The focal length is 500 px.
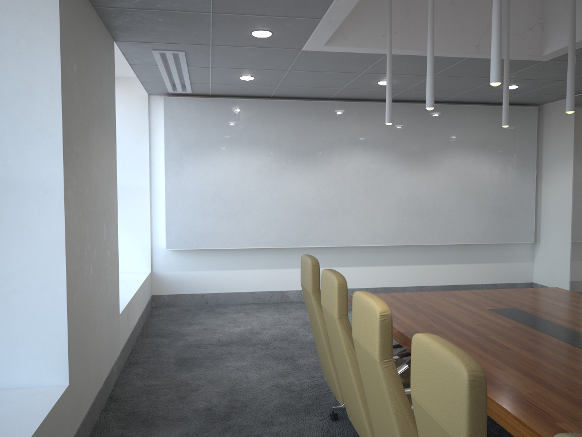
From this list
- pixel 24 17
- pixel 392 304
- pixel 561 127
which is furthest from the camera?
pixel 561 127

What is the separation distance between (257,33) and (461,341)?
11.2 feet

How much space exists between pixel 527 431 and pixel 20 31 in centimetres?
371

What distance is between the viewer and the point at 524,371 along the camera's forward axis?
2902 mm

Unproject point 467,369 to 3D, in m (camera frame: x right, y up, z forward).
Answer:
(0.54, -0.46, 1.55)

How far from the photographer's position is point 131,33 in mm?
5042

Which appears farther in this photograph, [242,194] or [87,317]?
[242,194]

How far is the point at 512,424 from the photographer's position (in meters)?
2.35

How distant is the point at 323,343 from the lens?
3.94 metres

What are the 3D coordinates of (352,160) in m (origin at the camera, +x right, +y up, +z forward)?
(1.06, 0.99, 8.64)

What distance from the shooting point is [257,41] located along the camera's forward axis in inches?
209

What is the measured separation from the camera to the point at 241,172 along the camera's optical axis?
27.4 feet

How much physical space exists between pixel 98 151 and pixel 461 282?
279 inches

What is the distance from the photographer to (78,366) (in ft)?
12.2

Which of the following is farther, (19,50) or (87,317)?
(87,317)

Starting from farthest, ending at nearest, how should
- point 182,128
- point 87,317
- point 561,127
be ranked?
point 561,127
point 182,128
point 87,317

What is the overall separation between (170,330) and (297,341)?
5.96 ft

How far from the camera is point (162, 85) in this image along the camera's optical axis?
24.5 ft

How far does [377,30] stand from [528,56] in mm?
1848

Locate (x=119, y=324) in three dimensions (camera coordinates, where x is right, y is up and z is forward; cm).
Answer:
(-184, -113, 539)

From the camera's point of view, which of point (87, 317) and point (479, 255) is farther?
point (479, 255)

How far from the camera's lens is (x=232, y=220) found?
329 inches

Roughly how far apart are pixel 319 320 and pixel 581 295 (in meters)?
2.87
